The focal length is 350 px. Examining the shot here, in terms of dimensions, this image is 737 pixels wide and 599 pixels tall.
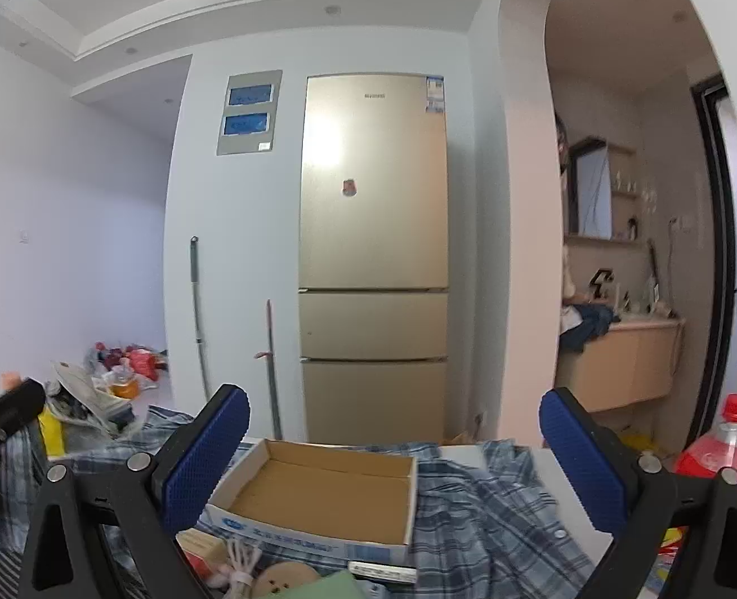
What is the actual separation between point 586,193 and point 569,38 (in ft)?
3.057

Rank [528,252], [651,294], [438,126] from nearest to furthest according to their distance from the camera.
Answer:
[438,126]
[528,252]
[651,294]

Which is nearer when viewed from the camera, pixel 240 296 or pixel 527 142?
pixel 527 142

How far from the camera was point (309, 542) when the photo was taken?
12.04 inches

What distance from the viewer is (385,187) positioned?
115.8cm

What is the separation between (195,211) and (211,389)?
3.247 ft

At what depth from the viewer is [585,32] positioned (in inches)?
44.18

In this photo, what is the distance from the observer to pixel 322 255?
118.5 centimetres

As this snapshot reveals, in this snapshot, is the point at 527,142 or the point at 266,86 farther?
the point at 266,86

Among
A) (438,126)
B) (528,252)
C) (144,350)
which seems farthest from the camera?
(144,350)

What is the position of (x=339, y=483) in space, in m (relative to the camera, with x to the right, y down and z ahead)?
(-0.046, 0.269, 0.456)

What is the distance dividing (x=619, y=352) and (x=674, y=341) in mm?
418

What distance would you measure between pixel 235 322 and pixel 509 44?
6.307 ft

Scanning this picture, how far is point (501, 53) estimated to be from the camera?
3.782 ft

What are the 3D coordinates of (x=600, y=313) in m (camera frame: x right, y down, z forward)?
(0.970, 0.065, 1.220)

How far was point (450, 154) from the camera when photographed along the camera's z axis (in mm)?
1654

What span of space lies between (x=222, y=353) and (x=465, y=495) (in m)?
1.643

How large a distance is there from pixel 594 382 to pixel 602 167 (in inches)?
49.42

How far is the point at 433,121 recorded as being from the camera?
1131 millimetres

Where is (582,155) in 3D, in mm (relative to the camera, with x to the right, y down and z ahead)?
(1270, -860, 1651)

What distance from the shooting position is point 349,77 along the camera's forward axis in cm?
111.7

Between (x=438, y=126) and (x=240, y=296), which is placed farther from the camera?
(x=240, y=296)

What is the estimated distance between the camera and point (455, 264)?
1.704 meters
